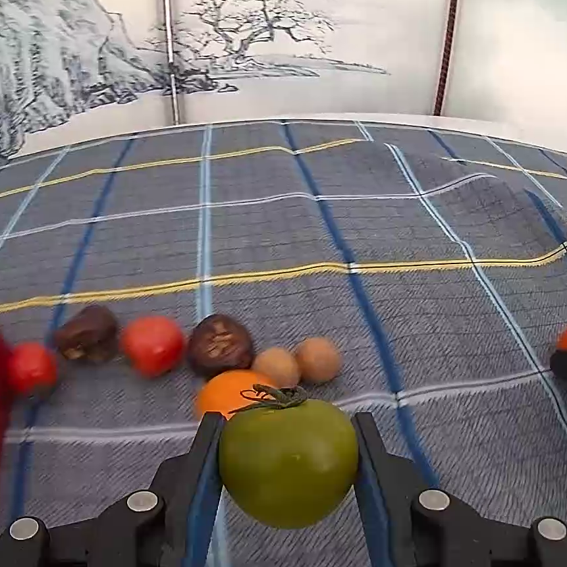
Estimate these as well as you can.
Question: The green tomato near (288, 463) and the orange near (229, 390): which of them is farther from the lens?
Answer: The orange

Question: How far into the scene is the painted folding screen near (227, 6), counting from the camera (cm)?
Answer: Around 49.4 centimetres

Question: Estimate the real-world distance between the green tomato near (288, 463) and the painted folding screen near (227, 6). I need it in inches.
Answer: Around 26.6 inches

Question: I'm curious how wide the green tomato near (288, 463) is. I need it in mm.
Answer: Around 35 millimetres

